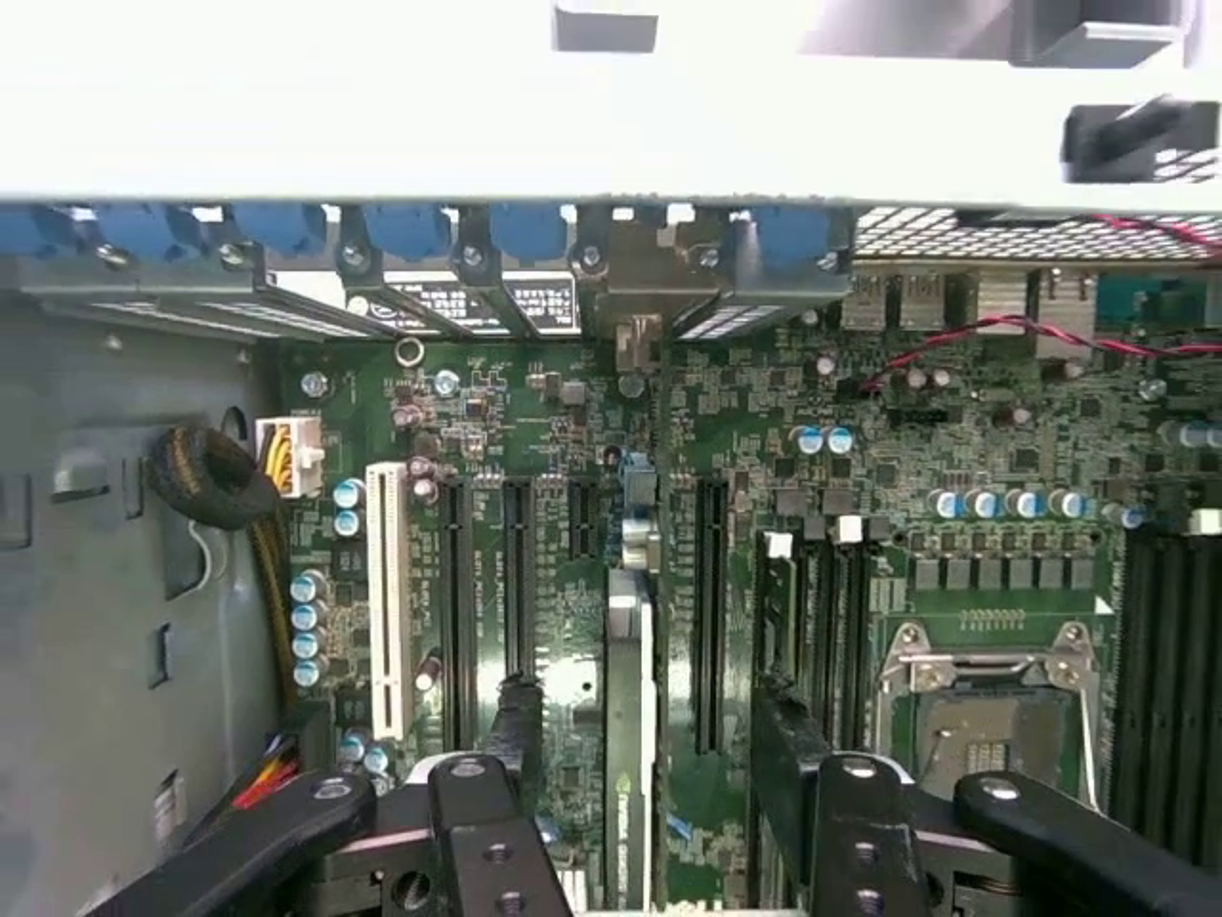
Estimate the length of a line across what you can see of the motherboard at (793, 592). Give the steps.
True span ≈ 27.4 cm
Edge pixels: (294, 649), (1130, 554)
Apparent span = √((1130 − 294)² + (649 − 554)²) = 841 px
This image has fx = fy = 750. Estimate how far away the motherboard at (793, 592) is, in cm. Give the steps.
Depth = focal length × true span / apparent span = 750 × 27.4 / 841 = 24.4 cm
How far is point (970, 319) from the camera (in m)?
0.218
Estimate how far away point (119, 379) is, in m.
0.167
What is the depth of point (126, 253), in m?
0.126
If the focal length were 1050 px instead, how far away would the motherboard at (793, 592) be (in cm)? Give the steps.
Depth = focal length × true span / apparent span = 1050 × 27.4 / 841 = 34.2 cm
